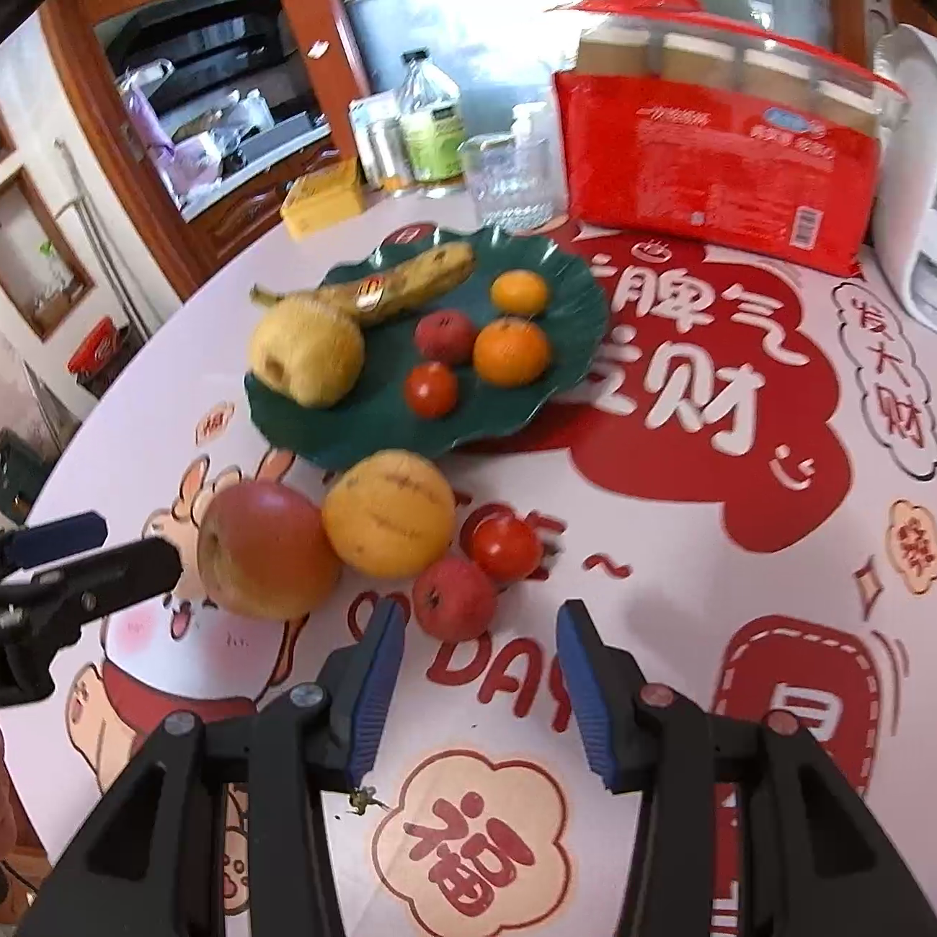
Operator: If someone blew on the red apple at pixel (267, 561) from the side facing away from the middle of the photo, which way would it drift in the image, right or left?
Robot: right
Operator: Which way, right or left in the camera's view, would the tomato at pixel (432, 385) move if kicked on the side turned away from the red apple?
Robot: left
